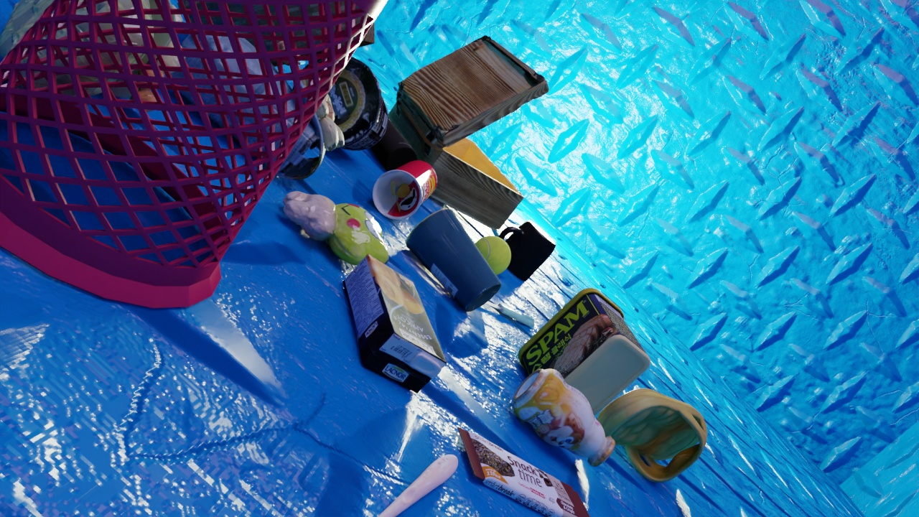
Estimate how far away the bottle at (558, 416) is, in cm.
67.6
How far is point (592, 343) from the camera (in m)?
0.749
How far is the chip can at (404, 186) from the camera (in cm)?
101.8
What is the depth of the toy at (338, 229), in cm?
66.8
